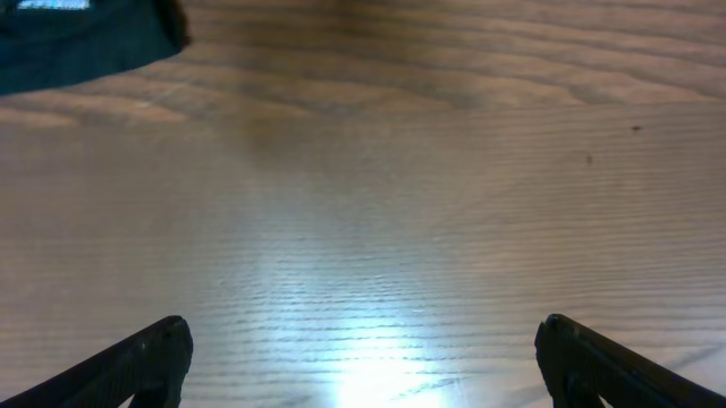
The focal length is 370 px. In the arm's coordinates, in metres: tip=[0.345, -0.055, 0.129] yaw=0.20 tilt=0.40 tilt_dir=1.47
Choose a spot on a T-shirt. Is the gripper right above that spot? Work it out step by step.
T-shirt: at (74, 41)
Where the gripper would land: (336, 240)
Gap right in the picture ≈ -0.139 m
Gap up in the picture ≈ 0.110 m
Picture right, in the arm's axes = (cos(yaw), sin(yaw)) = (cos(0.20), sin(0.20)) = (0.980, 0.199)
Picture up, in the arm's axes = (-sin(yaw), cos(yaw)) = (-0.199, 0.980)
Move = gap right * picture right + gap up * picture up = -0.139 * (0.980, 0.199) + 0.110 * (-0.199, 0.980) = (-0.158, 0.080) m
Goal = tip + move = (0.345, -0.055) + (-0.158, 0.080) = (0.187, 0.025) m
Distance to move = sqrt((-0.158)^2 + 0.080^2) = 0.177 m
Lined up (within 0.02 m)? 0.177 >= 0.02, so no
